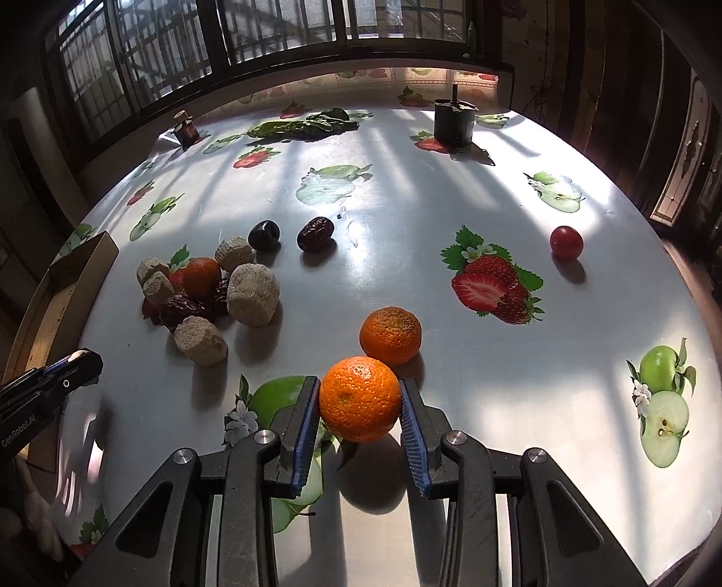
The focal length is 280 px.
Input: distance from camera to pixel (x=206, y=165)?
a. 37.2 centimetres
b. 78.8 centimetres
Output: a
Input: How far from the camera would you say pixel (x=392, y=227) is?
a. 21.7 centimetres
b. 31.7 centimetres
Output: a
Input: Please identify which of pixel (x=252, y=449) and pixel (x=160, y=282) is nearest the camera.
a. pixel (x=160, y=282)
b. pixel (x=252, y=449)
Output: b
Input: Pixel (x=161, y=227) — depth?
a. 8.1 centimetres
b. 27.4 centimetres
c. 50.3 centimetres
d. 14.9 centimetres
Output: b
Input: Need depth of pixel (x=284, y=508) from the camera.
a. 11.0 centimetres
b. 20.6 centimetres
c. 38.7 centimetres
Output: a
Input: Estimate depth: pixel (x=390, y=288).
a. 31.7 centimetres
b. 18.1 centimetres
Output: b
